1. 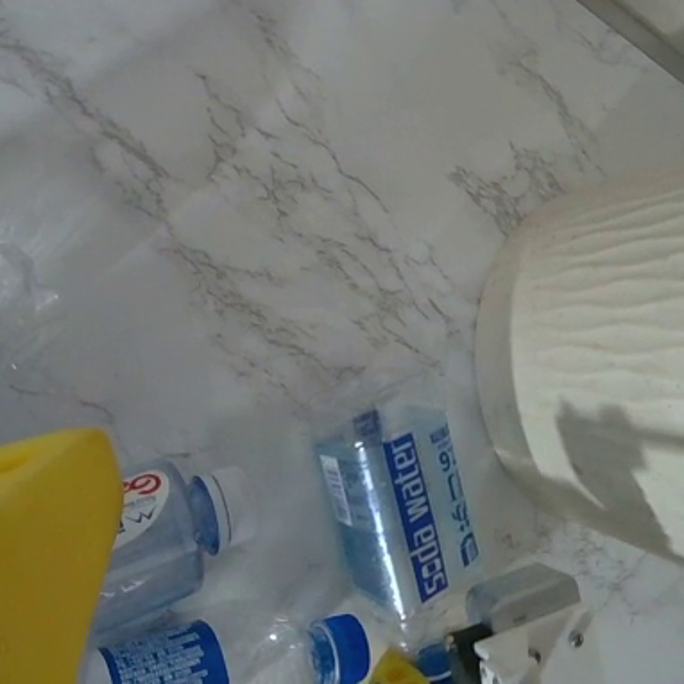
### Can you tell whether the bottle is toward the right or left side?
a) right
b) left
b

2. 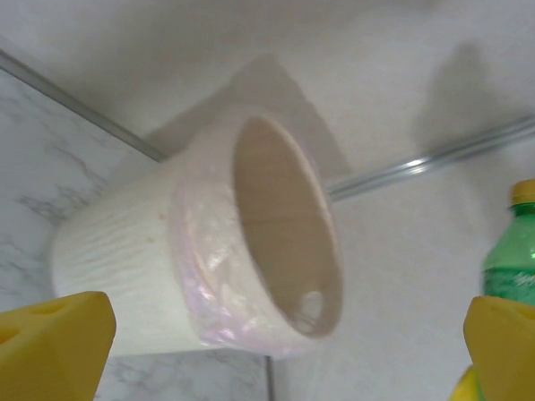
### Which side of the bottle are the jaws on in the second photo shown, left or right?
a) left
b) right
a

